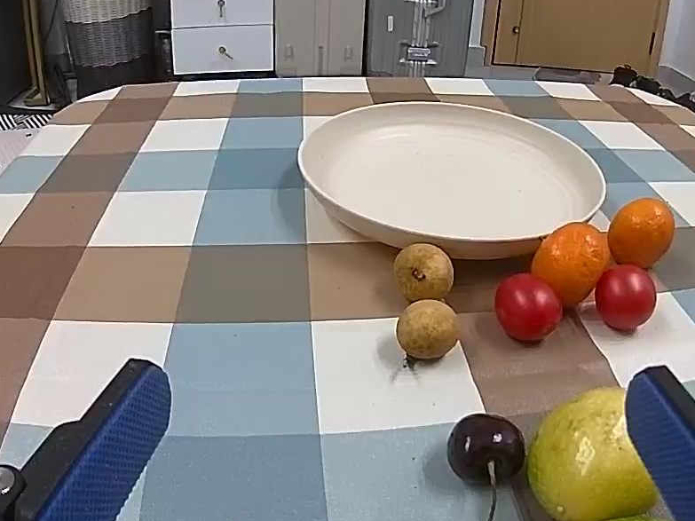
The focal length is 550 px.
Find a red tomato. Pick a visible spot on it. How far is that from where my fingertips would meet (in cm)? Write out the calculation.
Where the fingertips would meet: pixel (395, 349), depth: about 13.1 cm
Red tomato: pixel (526, 305), depth: about 26.6 cm
Ahead = object depth - fingertip depth = 26.6 - 13.1 = 13.5 cm
Right of the fingertips: about 6.6 cm
Down from the fingertips: about 1.5 cm
Straight-line distance = sqrt(ahead^2 + right^2 + down^2) = sqrt(13.5^2 + 6.6^2 + 1.5^2) = 15.1 cm
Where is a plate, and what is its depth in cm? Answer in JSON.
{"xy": [467, 181], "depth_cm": 43.0}
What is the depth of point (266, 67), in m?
2.173
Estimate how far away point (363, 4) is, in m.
2.112
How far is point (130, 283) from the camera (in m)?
0.291
